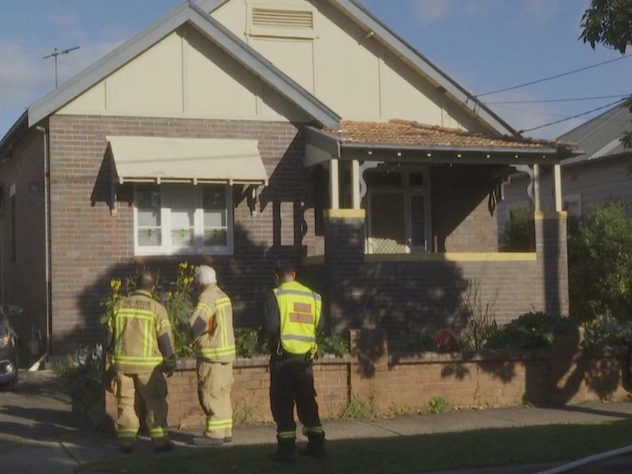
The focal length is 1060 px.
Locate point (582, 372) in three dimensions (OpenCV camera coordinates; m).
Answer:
(3.29, 1.68, 13.23)

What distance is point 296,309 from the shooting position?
9.21 metres

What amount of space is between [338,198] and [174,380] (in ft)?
20.9

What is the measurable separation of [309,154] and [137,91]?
116 inches

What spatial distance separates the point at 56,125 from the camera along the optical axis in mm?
16127

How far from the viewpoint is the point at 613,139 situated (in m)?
26.2

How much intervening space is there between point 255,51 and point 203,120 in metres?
1.41

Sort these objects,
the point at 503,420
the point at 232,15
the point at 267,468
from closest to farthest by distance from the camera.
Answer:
the point at 267,468, the point at 503,420, the point at 232,15

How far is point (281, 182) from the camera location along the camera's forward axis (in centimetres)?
1740

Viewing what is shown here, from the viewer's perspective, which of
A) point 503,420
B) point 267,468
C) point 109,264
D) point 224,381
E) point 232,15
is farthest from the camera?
point 232,15

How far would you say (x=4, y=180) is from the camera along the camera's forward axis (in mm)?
21544

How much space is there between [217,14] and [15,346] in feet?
25.9

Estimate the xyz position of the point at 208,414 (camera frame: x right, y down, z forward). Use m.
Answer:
(-1.03, 1.70, 10.14)

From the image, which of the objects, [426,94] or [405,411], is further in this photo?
[426,94]

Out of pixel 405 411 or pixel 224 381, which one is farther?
pixel 405 411

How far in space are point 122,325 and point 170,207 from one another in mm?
7370

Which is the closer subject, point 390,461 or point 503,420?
point 390,461

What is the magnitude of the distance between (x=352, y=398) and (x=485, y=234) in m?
8.38

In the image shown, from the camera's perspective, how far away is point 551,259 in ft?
57.3

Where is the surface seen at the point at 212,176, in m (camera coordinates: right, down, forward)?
(-1.57, -0.92, 16.12)

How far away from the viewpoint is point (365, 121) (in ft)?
61.7

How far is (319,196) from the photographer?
58.4 ft

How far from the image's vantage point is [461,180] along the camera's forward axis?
19507mm
